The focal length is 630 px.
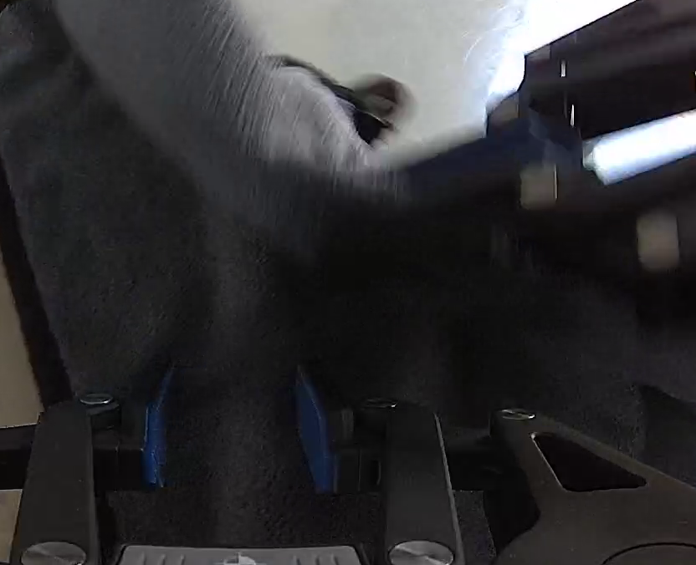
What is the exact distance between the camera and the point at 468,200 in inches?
5.14

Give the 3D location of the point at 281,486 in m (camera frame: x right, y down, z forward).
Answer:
(-0.015, 0.050, 0.150)

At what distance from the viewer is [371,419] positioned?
10.4 cm

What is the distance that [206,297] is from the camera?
0.163 metres

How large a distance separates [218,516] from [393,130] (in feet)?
0.504

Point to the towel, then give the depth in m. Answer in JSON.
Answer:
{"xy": [150, 198], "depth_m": 0.170}

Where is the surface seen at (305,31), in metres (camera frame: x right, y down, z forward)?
(-0.015, -0.105, 0.253)

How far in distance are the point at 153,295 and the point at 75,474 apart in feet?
0.292

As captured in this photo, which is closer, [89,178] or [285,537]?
[285,537]

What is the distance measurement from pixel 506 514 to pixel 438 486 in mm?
11

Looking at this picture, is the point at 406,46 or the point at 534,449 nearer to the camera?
the point at 534,449

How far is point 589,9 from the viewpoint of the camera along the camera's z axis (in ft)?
1.160

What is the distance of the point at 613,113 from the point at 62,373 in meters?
0.152

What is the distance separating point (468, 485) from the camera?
98 millimetres

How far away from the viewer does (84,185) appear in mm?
170

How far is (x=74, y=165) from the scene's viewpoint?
0.565 feet

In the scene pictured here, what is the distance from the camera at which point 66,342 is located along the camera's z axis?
0.505 ft

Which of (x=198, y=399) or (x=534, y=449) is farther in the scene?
(x=198, y=399)
